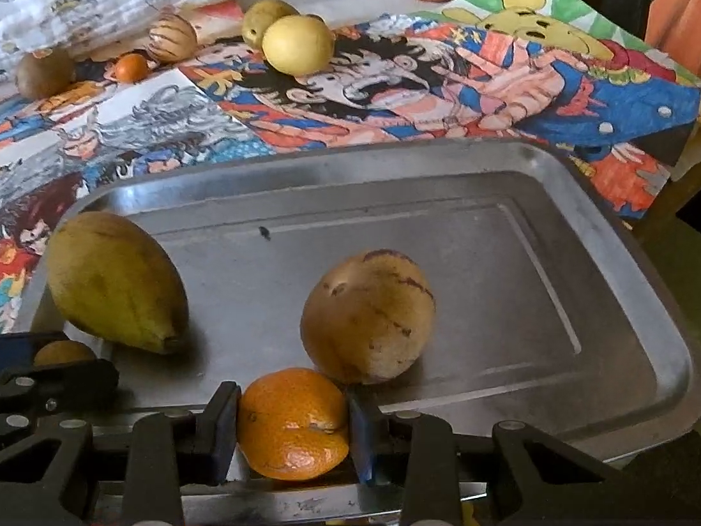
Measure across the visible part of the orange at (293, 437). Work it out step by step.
True span ≈ 3.3 cm
Edges: (290, 367), (295, 482)
Span in the image = √((295 − 290)² + (482 − 367)²) = 115 px
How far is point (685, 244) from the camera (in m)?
0.543
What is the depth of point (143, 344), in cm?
18.7
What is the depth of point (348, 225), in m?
0.248
